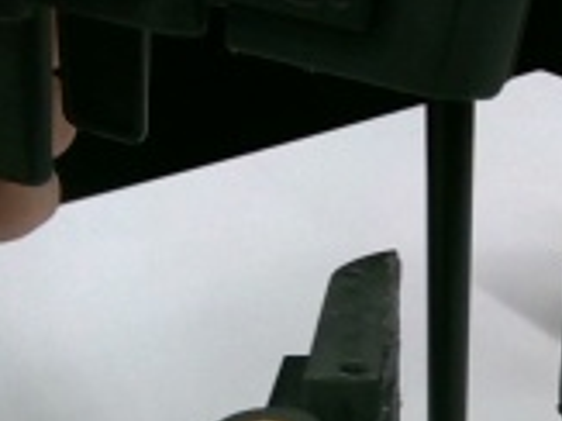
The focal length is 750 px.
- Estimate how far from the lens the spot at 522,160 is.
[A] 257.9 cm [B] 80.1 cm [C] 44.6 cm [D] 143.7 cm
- [C]
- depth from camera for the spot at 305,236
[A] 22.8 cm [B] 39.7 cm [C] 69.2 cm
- [B]
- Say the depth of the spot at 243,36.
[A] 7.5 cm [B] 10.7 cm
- [B]
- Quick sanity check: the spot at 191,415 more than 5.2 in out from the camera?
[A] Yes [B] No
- [A]
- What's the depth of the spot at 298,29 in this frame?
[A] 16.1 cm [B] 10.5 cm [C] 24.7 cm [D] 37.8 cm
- [B]
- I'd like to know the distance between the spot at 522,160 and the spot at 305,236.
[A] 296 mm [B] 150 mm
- [B]
